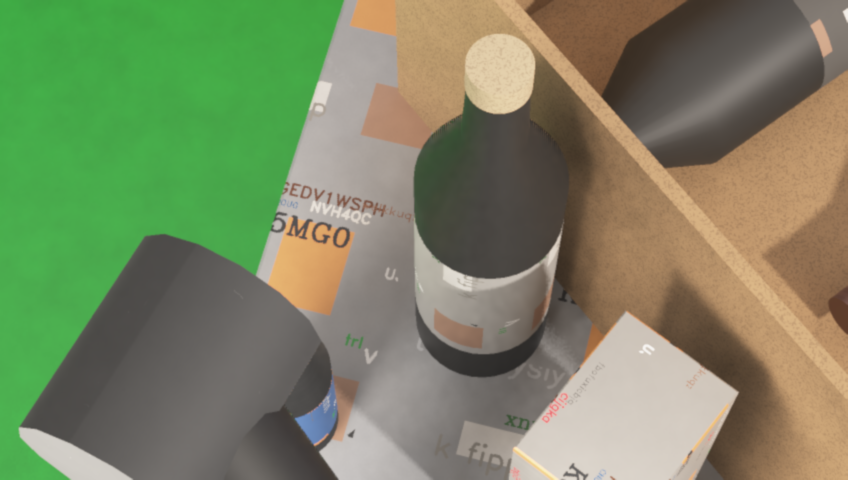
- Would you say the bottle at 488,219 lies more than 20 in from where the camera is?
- Yep
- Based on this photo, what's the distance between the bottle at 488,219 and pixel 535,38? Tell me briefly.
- It comes to 3.7 in.
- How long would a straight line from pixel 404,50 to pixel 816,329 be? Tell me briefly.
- Just about 11.4 in.
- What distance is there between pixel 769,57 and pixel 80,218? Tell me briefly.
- Somewhere around 46.4 in.
